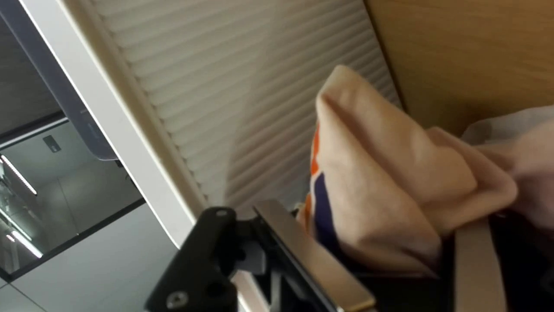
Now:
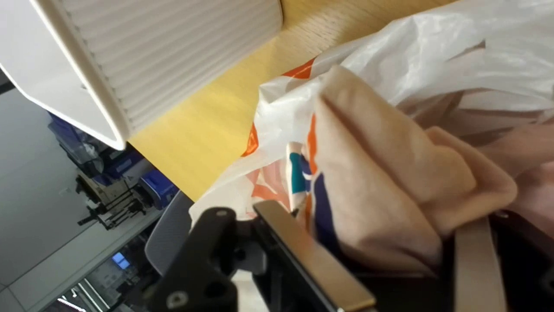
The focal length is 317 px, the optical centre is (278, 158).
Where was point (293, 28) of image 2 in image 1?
hidden
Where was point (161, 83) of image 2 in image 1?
hidden
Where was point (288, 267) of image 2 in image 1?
on the gripper
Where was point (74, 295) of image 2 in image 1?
out of view
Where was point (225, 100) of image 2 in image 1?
hidden
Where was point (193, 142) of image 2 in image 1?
hidden
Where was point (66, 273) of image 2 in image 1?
out of view
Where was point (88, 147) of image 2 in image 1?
hidden
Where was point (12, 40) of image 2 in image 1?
[169, 189]
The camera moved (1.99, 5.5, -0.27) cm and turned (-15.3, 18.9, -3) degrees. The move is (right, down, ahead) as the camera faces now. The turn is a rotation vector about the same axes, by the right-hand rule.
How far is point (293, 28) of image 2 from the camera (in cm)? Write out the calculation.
In image 1: hidden, so can't triangulate
Depth ≈ 26.7 cm
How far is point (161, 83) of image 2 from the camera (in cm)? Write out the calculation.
In image 1: hidden, so can't triangulate
Depth ≈ 20.4 cm
